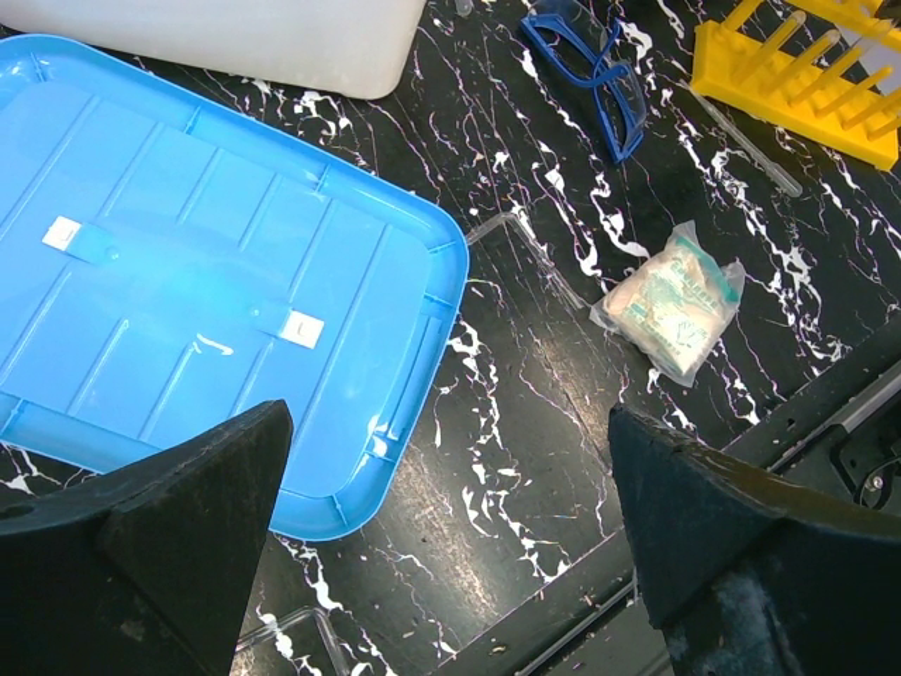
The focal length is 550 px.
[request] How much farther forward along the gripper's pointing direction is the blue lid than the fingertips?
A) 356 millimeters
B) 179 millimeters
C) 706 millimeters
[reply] B) 179 millimeters
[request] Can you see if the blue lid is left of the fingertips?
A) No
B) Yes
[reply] B) Yes
